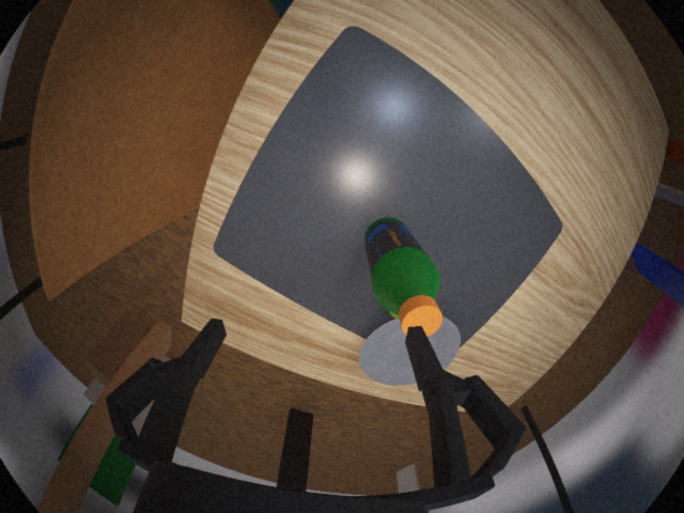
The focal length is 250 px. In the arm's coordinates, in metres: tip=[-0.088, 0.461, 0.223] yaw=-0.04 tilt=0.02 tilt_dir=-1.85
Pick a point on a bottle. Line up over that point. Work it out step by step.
Bottle: at (403, 275)
Where the gripper would land: (331, 225)
Offset right in the picture ≈ 0.063 m
Offset up in the picture ≈ 0.004 m
Picture right, in the arm's axes = (cos(yaw), sin(yaw)) = (cos(-0.04), sin(-0.04)) = (0.999, -0.040)
Picture up, in the arm's axes = (-sin(yaw), cos(yaw)) = (0.040, 0.999)
Move = offset right * picture right + offset up * picture up = 0.063 * (0.999, -0.040) + 0.004 * (0.040, 0.999) = (0.063, 0.001) m
Goal = tip + move = (-0.088, 0.461) + (0.063, 0.001) = (-0.025, 0.462) m
Distance to move = sqrt(0.063^2 + 0.001^2) = 0.063 m
Already lined up (within 0.02 m)? 0.063 >= 0.02, so no
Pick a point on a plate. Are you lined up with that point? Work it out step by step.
Plate: at (392, 354)
Where the gripper would land: (331, 225)
Offset right in the picture ≈ 0.106 m
Offset up in the picture ≈ -0.221 m
Picture right, in the arm's axes = (cos(yaw), sin(yaw)) = (cos(-0.04), sin(-0.04)) = (0.999, -0.040)
Picture up, in the arm's axes = (-sin(yaw), cos(yaw)) = (0.040, 0.999)
Move = offset right * picture right + offset up * picture up = 0.106 * (0.999, -0.040) + (-0.221) * (0.040, 0.999) = (0.097, -0.225) m
Goal = tip + move = (-0.088, 0.461) + (0.097, -0.225) = (0.009, 0.236) m
Distance to move = sqrt(0.097^2 + (-0.225)^2) = 0.245 m
Lined up (within 0.02 m)? 0.245 >= 0.02, so no
